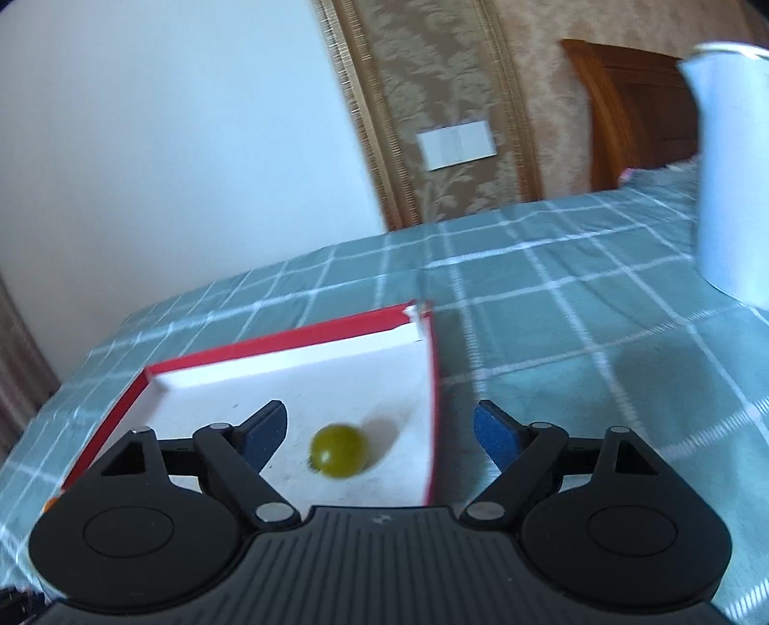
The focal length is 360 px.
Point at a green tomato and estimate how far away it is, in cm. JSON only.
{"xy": [337, 448], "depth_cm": 19.1}
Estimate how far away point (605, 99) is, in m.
0.669
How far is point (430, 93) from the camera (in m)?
0.677
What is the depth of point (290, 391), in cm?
28.9
